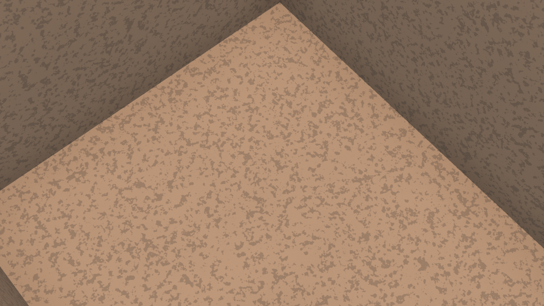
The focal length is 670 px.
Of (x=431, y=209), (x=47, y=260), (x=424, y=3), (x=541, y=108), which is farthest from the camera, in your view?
(x=431, y=209)

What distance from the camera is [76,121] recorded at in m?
0.44

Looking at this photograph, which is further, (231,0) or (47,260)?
(231,0)

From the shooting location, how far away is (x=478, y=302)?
421 millimetres

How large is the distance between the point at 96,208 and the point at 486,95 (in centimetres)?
25.3

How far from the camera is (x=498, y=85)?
0.38 metres

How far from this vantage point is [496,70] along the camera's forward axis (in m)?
0.37

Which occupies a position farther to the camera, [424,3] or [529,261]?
[529,261]

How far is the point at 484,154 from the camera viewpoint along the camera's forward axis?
42.8 cm

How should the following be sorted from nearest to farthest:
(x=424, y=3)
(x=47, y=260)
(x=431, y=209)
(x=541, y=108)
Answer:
1. (x=541, y=108)
2. (x=424, y=3)
3. (x=47, y=260)
4. (x=431, y=209)

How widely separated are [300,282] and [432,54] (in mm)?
163

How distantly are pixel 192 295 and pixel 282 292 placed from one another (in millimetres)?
56

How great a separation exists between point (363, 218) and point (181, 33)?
0.572ft

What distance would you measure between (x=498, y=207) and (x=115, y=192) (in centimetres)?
25.6

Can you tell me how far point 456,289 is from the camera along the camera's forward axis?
1.391ft

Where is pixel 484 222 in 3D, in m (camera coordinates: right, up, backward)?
(0.142, -0.046, -0.445)

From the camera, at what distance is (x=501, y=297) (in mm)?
423

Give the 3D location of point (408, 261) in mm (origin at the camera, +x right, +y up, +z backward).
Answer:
(88, -70, -430)

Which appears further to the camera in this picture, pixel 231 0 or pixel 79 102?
pixel 231 0

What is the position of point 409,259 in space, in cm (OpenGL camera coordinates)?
(8.9, -6.9, -43.1)

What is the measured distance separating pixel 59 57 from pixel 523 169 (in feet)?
0.93

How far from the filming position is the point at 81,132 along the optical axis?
1.487 ft

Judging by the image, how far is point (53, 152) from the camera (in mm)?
448
